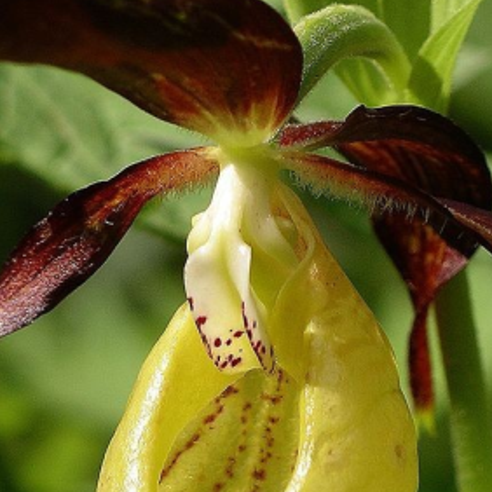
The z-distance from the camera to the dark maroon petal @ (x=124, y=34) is 12.2 cm.
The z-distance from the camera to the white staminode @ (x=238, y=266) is 13.5 cm.
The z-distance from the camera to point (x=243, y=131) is 13.5 cm.
